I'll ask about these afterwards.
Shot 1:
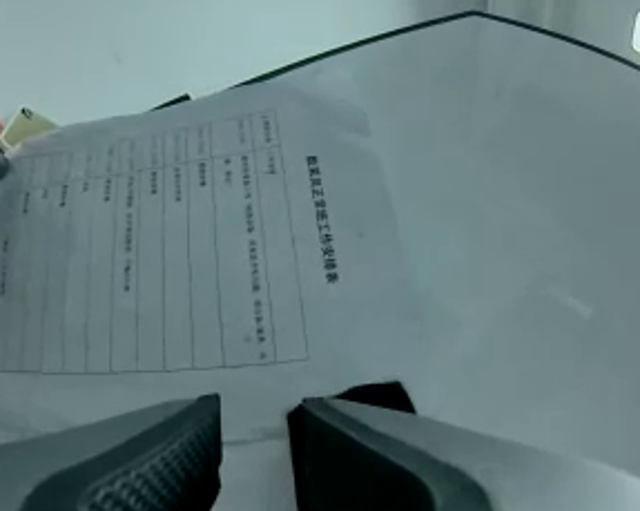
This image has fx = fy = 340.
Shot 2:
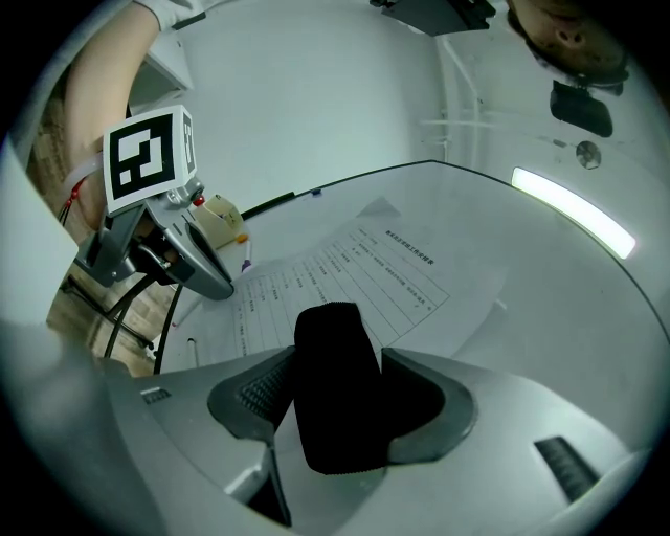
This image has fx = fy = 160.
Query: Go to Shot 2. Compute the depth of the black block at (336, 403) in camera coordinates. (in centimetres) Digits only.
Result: 8.8
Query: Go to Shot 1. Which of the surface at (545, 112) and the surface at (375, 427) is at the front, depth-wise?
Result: surface at (375, 427)
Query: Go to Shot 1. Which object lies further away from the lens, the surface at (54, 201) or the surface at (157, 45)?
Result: surface at (157, 45)
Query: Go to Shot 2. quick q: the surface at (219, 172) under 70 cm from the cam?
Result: no
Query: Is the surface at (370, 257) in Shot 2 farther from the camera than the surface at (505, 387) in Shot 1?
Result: yes
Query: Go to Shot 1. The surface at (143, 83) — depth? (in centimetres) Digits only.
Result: 136.1
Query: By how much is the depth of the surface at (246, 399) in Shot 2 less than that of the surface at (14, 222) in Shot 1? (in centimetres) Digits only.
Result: 12.5
